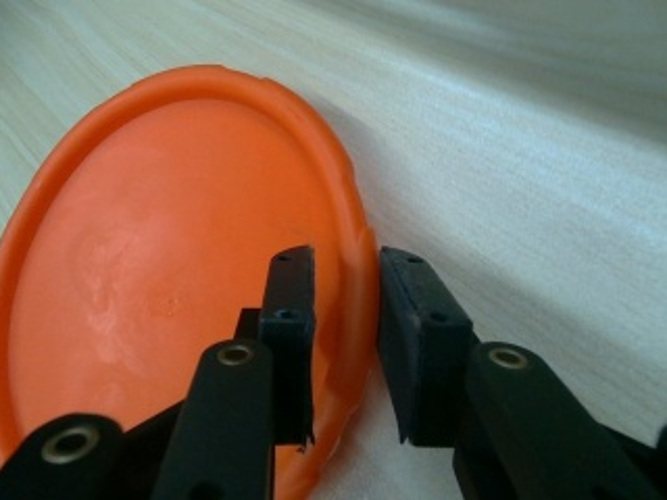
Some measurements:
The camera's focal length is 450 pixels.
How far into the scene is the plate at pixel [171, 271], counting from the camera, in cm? About 14.0 cm.
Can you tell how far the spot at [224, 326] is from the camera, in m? The camera is 0.120 m from the spot at [224, 326].
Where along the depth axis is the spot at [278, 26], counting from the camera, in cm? Maybe 16.8 cm.
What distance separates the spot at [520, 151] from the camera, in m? Around 0.121 m.
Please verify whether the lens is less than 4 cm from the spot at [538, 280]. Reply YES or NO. NO
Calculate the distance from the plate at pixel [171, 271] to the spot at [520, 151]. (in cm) Roughly 10.6 cm in a straight line.
